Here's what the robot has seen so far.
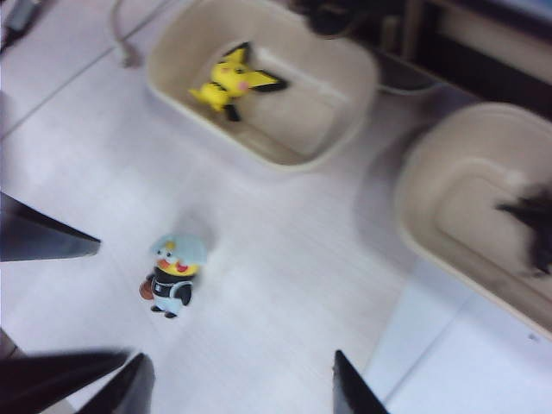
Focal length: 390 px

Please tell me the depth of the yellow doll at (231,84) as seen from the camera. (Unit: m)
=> Around 0.347 m.
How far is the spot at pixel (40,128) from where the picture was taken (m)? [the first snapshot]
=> The depth is 0.393 m.
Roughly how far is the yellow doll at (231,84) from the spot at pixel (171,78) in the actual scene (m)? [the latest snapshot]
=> About 0.052 m, straight-line.
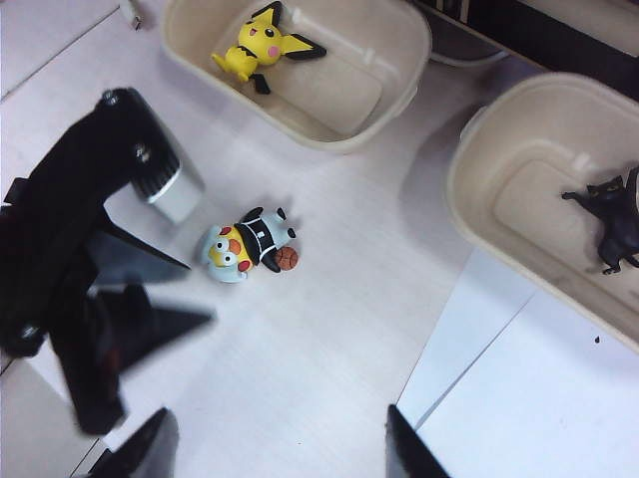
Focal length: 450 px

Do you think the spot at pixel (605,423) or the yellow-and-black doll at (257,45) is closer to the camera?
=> The nearer one is the spot at pixel (605,423).
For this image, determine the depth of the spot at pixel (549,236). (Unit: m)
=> Roughly 0.281 m from the viewpoint.
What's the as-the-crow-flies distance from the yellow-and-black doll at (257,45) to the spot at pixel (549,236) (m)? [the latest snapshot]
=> Roughly 0.241 m in a straight line.
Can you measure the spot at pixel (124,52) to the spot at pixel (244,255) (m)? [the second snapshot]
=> Somewhere around 0.222 m.
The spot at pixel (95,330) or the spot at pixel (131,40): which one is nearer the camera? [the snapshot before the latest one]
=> The spot at pixel (95,330) sits closer.
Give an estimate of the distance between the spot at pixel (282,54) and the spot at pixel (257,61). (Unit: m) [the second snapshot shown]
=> Roughly 0.019 m.
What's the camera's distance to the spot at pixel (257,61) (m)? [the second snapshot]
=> 0.343 m, roughly.
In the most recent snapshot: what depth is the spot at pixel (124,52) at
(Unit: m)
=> Around 0.381 m.
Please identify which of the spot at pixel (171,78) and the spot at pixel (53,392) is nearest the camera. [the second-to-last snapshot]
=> The closer one is the spot at pixel (53,392).
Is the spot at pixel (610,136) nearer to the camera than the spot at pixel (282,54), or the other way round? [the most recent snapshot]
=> Should be the spot at pixel (610,136).
